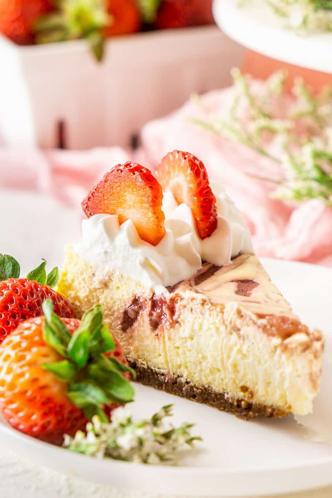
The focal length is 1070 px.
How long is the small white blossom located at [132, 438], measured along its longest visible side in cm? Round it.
It's about 4 cm long.
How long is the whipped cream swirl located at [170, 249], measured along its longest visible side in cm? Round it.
It's about 6 cm long.
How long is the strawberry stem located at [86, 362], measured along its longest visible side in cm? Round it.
It's about 4 cm long.
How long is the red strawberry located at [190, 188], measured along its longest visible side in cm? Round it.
It's about 3 cm long.
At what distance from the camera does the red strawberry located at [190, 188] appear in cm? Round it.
Roughly 41 cm.
